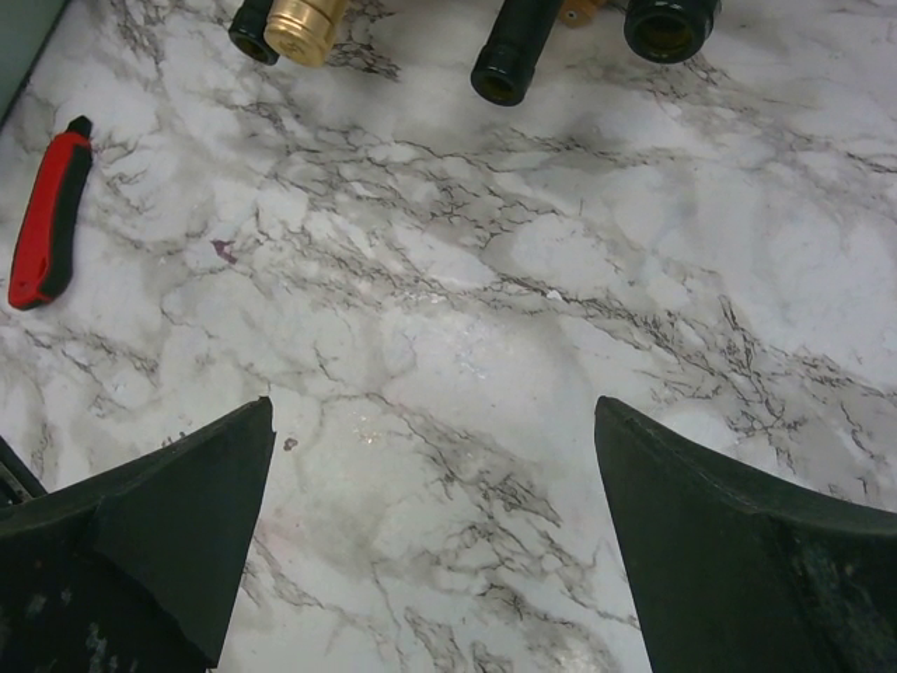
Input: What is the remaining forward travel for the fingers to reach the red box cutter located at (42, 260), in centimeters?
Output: 22
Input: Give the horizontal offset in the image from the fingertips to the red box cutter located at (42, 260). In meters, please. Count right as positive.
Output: -0.29
